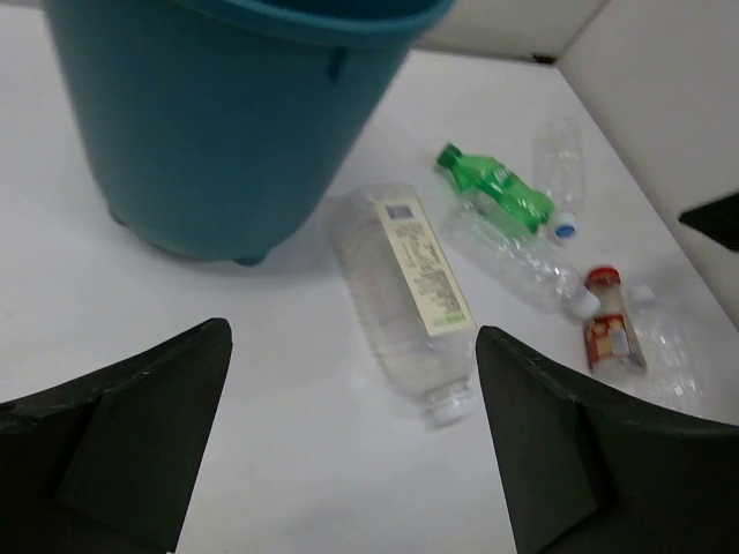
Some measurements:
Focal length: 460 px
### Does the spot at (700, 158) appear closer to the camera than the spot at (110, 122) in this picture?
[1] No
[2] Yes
[1]

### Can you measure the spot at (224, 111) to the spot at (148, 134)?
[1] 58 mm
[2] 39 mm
[1]

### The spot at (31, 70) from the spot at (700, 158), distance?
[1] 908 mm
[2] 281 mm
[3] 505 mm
[1]

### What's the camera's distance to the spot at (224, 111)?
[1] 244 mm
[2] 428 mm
[1]

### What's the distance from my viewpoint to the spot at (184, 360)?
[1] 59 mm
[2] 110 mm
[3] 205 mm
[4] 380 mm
[2]

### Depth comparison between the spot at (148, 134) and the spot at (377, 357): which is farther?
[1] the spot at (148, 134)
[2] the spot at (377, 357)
[2]

